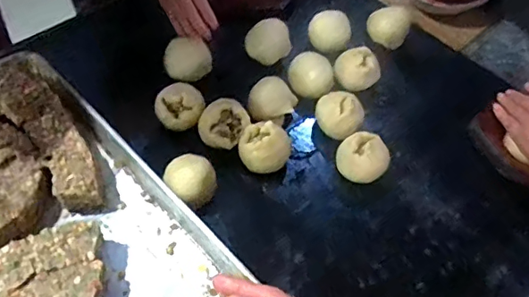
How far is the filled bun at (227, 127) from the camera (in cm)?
76.6
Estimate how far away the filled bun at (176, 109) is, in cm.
78.8
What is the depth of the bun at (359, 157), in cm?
74.8
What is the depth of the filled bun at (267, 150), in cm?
74.5
